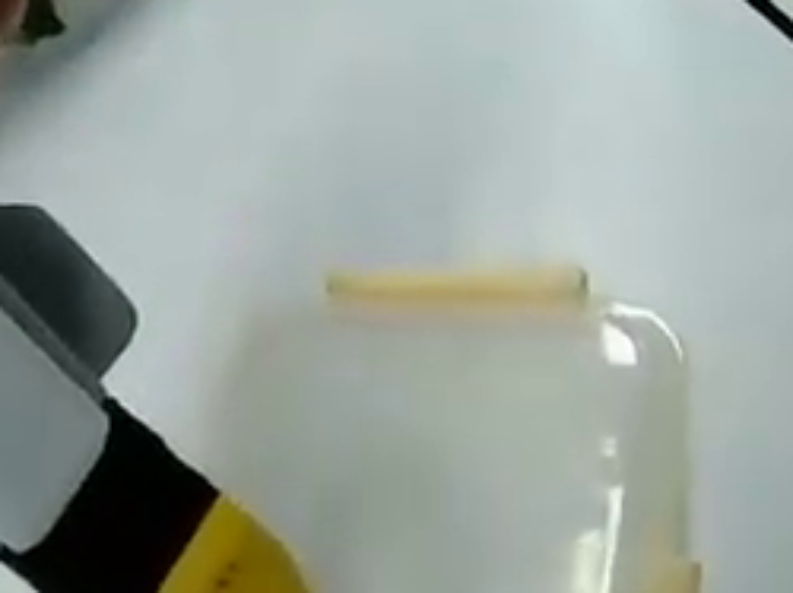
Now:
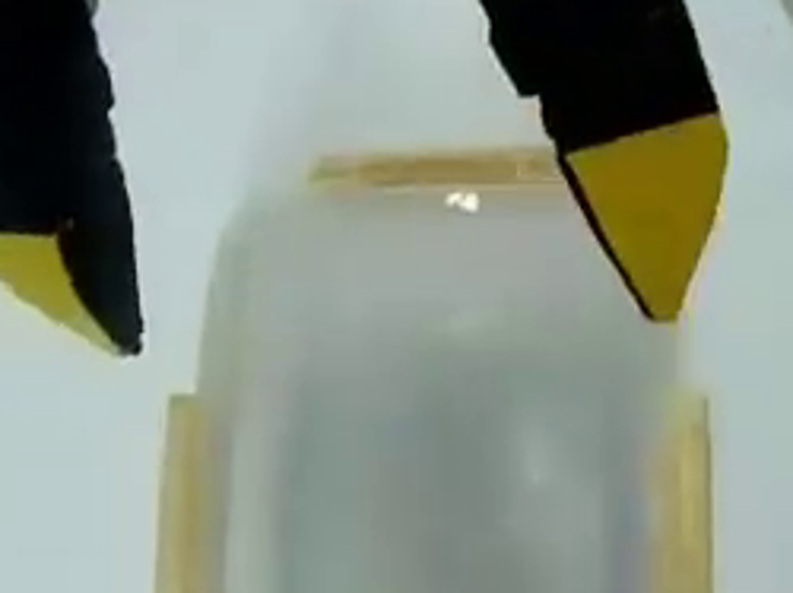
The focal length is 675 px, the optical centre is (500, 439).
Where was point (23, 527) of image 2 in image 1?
out of view
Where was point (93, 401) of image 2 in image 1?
hidden
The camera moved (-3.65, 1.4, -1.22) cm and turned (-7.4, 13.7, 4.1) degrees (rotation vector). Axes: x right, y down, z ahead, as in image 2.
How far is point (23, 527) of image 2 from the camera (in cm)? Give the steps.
Match in image 1: out of view, so can't triangulate
Depth by eye ≈ 20.5 cm
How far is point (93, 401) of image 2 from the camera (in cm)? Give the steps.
Match in image 1: hidden, so can't triangulate
Depth by eye ≈ 21.4 cm
